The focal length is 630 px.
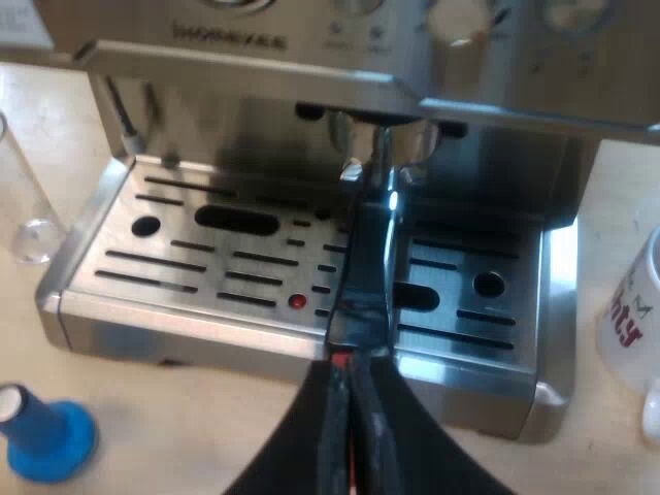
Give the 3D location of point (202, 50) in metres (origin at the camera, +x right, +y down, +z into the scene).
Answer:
(-0.046, -0.071, 0.214)

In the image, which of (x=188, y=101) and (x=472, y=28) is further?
(x=188, y=101)

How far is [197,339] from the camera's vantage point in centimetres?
37.3

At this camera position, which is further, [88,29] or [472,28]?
[88,29]

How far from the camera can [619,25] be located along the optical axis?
18.0cm

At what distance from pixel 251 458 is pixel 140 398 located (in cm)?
8.3

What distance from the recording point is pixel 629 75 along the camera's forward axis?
0.192 m

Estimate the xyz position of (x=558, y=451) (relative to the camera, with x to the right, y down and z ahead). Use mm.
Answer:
(131, 115, 381)

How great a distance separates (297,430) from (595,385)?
1.198ft

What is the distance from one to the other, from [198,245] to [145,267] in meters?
0.035

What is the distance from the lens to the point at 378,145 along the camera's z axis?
0.958 ft

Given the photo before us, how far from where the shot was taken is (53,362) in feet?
1.376

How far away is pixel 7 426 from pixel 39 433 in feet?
0.077

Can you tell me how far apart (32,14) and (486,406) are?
286 mm

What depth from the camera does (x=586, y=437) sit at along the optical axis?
385 mm

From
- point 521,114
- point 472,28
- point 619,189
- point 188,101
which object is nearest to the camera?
point 472,28

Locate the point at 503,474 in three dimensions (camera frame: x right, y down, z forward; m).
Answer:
(0.097, 0.127, 0.374)

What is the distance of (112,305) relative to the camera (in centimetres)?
37.9

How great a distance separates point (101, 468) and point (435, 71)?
30.9cm

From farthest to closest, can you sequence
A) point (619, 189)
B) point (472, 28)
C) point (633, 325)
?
point (619, 189) > point (633, 325) > point (472, 28)

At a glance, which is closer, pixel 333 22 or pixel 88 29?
pixel 333 22

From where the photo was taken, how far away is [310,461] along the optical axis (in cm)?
7.7

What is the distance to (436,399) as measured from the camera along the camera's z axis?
0.361 m
